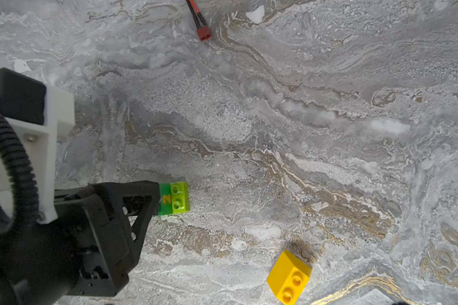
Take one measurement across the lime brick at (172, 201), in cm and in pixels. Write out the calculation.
Physical size: about 3.3 cm
Edges: (171, 183), (173, 215)
Apparent size = sqrt((173 - 171)^2 + (215 - 183)^2) = 32 px
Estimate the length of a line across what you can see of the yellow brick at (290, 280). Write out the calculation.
Physical size: about 3.5 cm
Edges: (271, 269), (304, 288)
Apparent size = sqrt((304 - 271)^2 + (288 - 269)^2) = 38 px
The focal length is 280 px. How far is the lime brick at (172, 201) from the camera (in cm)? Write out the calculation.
Depth = focal length * physical size / apparent size = 280 * 3.3 / 32 = 28.9 cm
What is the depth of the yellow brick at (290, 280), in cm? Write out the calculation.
Depth = focal length * physical size / apparent size = 280 * 3.5 / 38 = 25.8 cm
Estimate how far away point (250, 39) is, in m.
0.31
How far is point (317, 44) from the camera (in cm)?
28.8
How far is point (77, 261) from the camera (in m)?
0.21
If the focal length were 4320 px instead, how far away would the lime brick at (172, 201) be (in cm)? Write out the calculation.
Depth = focal length * physical size / apparent size = 4320 * 3.3 / 32 = 445.5 cm
